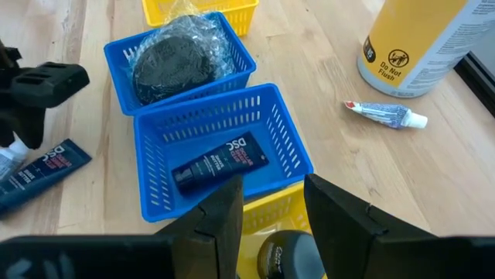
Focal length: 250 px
If the robot picked up the dark tube at column 237, row 157, it would carry it to the yellow canister at column 425, row 33 by moving it to the right in the frame.
Along the image's vertical axis, the dark tube at column 237, row 157 is displaced from the yellow canister at column 425, row 33 in this direction: down.
